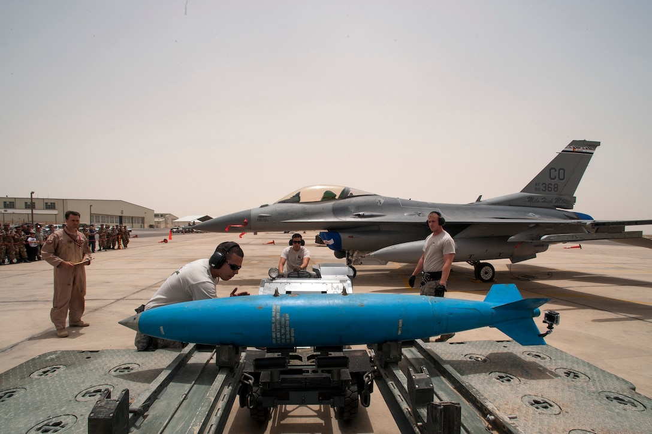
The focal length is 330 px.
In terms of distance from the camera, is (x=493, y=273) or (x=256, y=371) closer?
(x=256, y=371)

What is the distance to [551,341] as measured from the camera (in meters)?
4.95

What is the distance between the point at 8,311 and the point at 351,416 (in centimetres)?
725

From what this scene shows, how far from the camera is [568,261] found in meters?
16.7

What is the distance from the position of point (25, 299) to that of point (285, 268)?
607cm

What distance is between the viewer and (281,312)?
115 inches

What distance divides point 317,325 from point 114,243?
934 inches

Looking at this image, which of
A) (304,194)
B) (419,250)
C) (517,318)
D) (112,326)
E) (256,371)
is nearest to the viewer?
(256,371)

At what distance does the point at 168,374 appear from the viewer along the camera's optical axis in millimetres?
2684

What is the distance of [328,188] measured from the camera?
34.1 feet

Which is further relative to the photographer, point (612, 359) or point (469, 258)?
point (469, 258)

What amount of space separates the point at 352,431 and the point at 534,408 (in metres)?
1.47

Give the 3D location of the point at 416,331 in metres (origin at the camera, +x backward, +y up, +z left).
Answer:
(-3.14, -1.09, -0.86)

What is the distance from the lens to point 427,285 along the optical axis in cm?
450

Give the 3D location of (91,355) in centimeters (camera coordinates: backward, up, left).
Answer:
(-343, -143, 244)

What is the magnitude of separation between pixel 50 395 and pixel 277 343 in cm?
180

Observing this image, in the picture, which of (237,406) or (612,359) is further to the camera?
(612,359)

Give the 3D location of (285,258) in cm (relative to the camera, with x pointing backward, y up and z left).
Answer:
(-603, -75, 74)

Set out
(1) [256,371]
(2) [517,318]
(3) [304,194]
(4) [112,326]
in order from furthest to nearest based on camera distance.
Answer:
(3) [304,194] → (4) [112,326] → (2) [517,318] → (1) [256,371]

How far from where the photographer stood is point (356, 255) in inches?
413

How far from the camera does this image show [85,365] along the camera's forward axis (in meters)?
3.18

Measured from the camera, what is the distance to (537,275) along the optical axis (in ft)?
38.4

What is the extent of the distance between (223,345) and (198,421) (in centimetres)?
77
